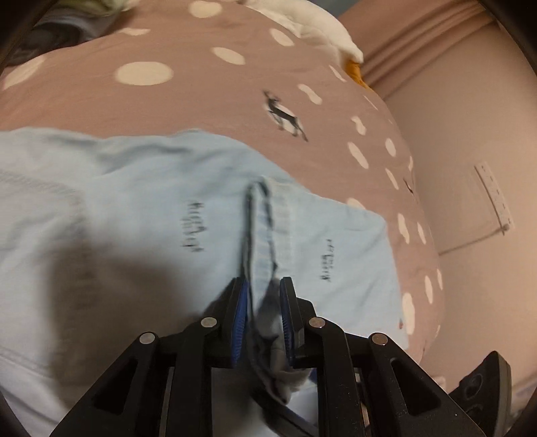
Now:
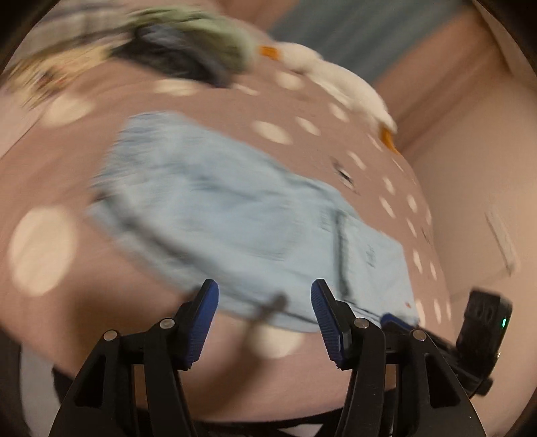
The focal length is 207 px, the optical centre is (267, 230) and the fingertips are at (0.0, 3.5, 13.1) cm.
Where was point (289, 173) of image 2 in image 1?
[106, 143]
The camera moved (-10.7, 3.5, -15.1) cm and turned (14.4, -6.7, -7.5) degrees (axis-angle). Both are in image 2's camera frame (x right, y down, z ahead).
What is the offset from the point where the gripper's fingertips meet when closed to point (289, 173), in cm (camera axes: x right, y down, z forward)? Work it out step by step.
Match in image 1: (106, 143)
Lens distortion: too large to triangulate
Depth by eye ≈ 27.2 cm
Right of the camera = (x − centre x) × depth ÷ focal length = (289 − 267) × 27.2 ÷ 207 = 2.9 cm
Down from the camera = (y − centre y) × depth ÷ focal length = (173 − 230) × 27.2 ÷ 207 = -7.5 cm
From the fingertips = (right, down, depth) − fingertips = (2.9, -7.5, 27.2) − (0.0, 3.5, 13.1) = (2.9, -11.0, 14.1) cm
If I closed now, would that point be between the fingertips? no
